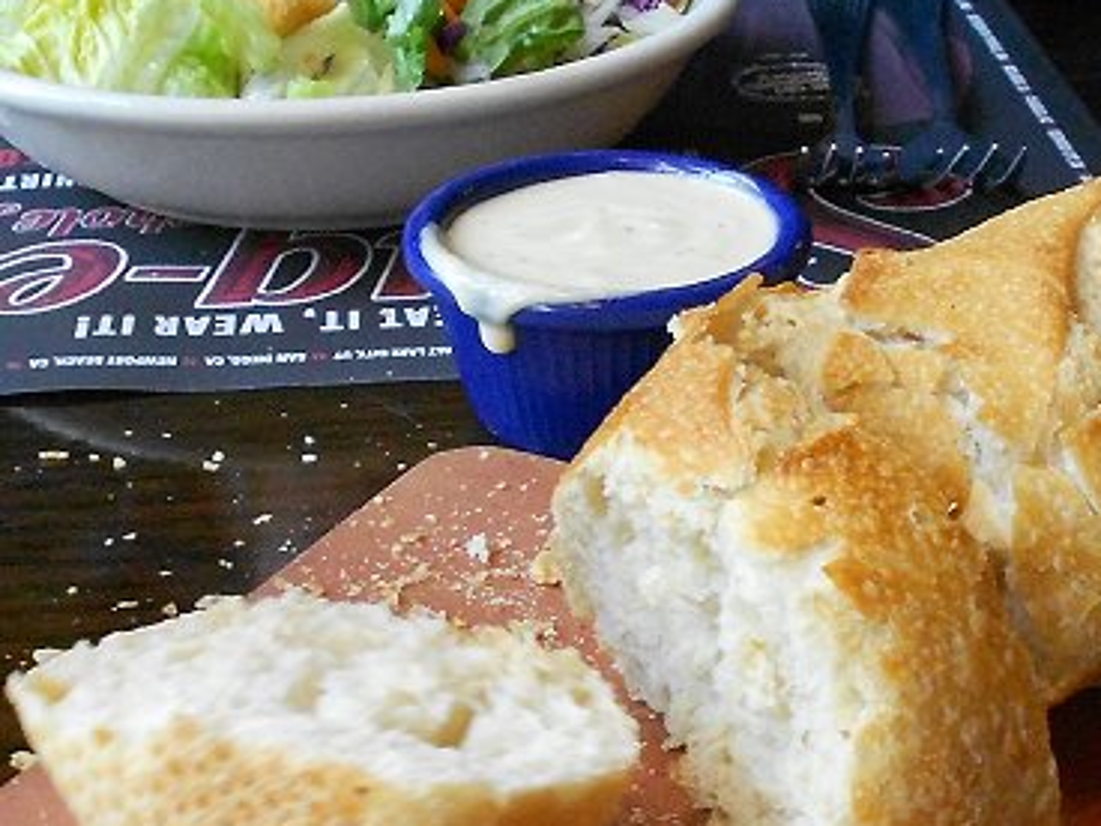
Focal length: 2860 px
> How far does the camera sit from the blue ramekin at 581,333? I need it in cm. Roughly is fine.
~52cm
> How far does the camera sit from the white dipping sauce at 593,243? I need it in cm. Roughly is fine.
~54cm
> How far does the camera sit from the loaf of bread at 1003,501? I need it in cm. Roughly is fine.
~44cm
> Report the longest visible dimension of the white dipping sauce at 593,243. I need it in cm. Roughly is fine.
~7cm
